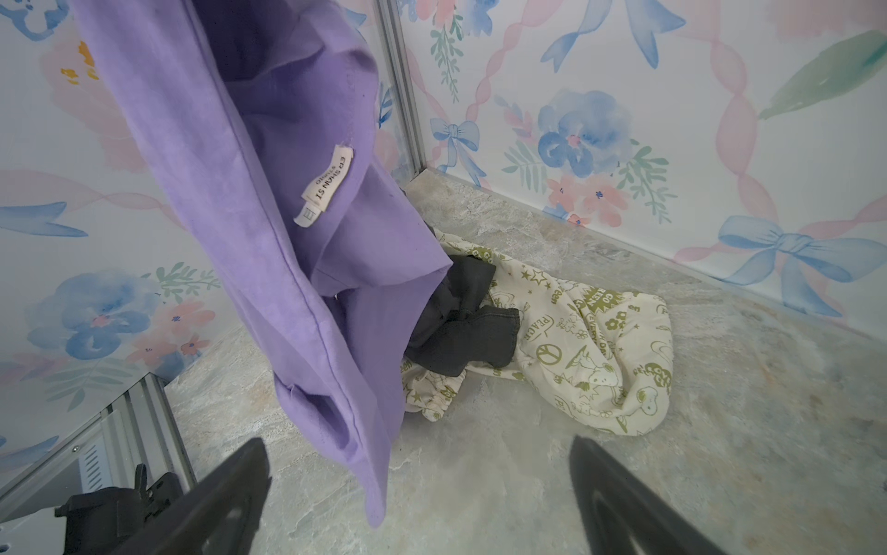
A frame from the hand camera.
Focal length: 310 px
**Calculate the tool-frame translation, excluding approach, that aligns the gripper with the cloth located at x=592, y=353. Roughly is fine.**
right: 0.22 m and down: 0.17 m

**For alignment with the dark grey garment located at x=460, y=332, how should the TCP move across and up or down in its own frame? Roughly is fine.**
right: 0.06 m and down: 0.16 m

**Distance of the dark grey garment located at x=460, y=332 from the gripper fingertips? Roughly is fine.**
approximately 0.32 m

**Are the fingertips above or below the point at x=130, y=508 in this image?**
above

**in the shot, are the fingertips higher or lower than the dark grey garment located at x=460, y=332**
lower

